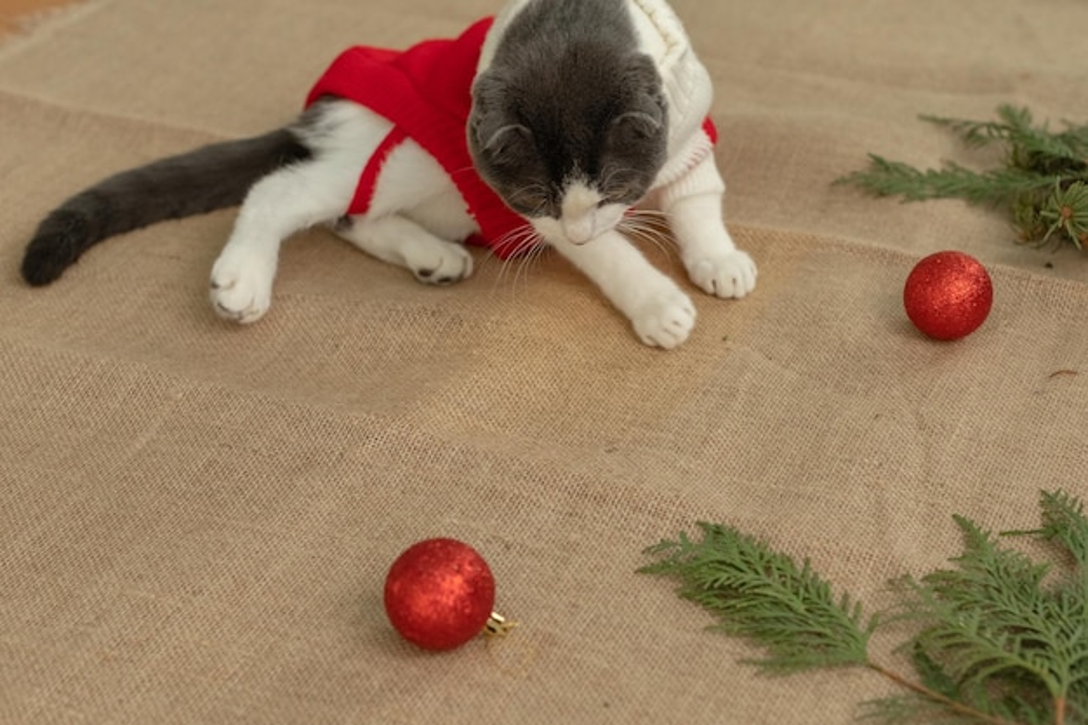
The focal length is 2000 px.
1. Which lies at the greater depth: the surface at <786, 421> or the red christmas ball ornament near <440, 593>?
The surface at <786, 421>.
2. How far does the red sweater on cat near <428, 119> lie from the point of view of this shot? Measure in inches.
52.0 inches.
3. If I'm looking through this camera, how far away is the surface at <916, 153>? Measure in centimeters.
145.8 centimeters.
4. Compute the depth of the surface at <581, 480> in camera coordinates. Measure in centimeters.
115.4 centimeters.
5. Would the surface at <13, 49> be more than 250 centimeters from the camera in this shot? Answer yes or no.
No.
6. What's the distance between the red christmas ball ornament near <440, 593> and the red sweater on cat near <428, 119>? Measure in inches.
16.0 inches.
